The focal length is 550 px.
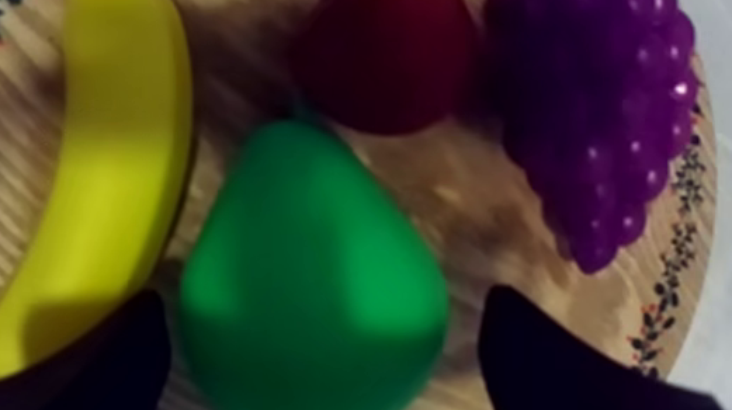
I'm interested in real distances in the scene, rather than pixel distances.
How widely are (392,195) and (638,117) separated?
3.06 inches

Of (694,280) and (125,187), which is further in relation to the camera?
(694,280)

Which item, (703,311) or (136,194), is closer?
(136,194)

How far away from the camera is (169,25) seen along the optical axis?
12.0 centimetres

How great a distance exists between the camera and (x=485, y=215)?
0.585ft

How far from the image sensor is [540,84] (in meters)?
0.148

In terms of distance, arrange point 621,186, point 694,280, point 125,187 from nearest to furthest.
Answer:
1. point 125,187
2. point 621,186
3. point 694,280

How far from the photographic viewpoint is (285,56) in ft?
0.498

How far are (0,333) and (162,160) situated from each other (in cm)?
5.7

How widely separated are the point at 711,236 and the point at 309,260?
0.615 ft

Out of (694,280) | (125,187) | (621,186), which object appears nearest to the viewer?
(125,187)

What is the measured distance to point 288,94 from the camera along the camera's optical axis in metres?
0.154

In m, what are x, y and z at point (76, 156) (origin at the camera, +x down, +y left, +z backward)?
(-0.011, 0.065, -0.110)

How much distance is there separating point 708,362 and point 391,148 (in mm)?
206

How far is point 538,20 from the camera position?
0.467ft

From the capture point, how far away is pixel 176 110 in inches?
4.76

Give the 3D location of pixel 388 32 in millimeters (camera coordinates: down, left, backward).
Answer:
(-41, -6, -125)

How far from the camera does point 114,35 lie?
11.3 centimetres

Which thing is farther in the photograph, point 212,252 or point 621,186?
point 621,186

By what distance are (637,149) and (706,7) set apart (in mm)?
131

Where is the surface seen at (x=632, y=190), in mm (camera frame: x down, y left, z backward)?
(-4, -81, -151)

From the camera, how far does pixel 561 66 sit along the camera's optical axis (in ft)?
0.463

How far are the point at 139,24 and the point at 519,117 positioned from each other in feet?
0.363
